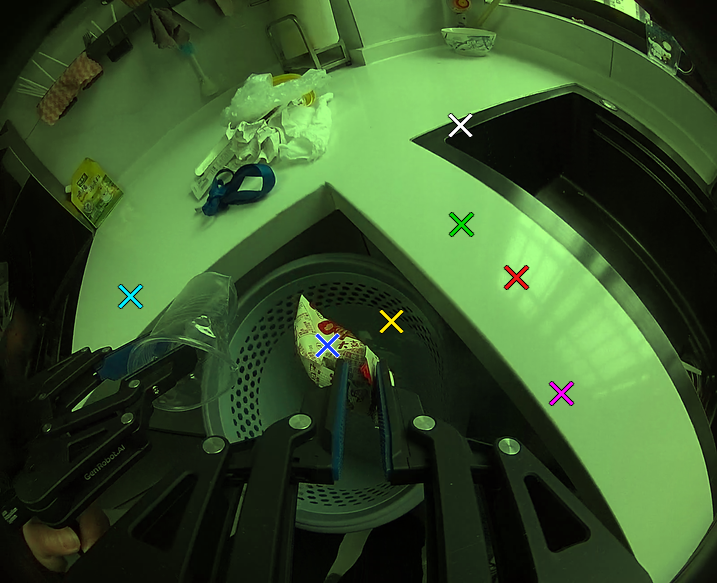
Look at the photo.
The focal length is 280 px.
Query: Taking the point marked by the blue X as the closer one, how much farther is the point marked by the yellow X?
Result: 21.6 cm
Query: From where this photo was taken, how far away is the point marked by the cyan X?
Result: 24.9 cm
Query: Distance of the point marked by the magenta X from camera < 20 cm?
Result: yes
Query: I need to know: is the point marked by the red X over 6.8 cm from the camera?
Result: yes
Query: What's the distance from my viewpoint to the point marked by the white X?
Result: 23.2 cm
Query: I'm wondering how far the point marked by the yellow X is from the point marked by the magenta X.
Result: 23.5 cm
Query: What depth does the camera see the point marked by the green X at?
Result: 17.7 cm
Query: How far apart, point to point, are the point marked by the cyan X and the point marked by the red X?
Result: 38.9 cm
